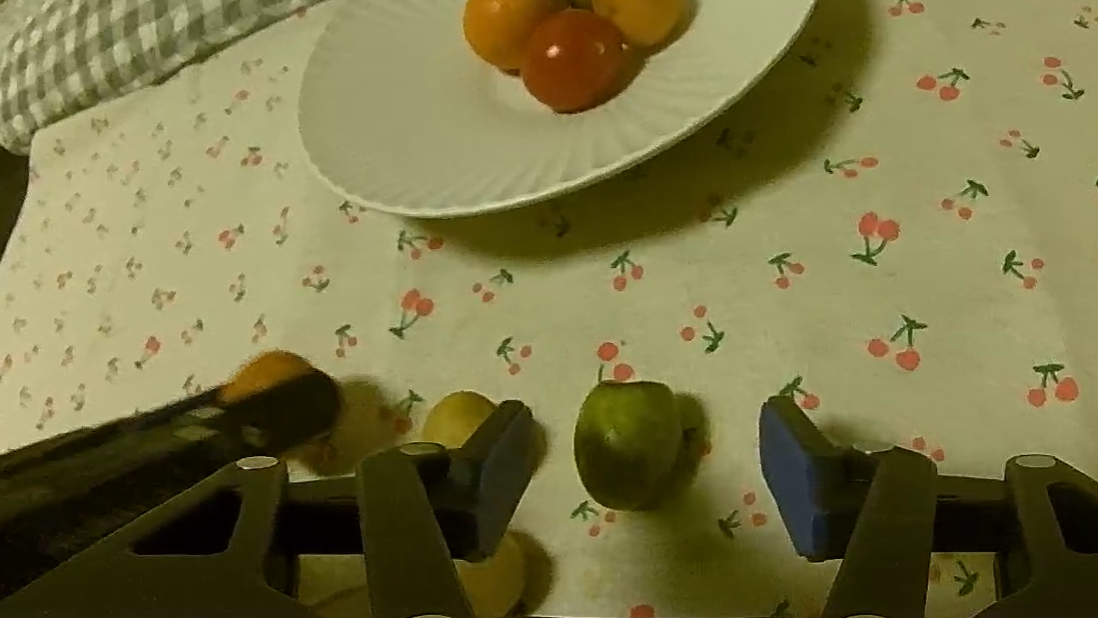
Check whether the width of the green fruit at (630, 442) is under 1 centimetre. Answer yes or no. no
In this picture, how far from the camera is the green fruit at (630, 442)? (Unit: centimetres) 17.8 centimetres
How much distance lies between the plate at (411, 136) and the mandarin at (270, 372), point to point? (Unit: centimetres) 11.2 centimetres
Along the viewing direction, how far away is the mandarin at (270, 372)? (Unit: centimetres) 18.5 centimetres
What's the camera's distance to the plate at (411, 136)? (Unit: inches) 10.5 inches
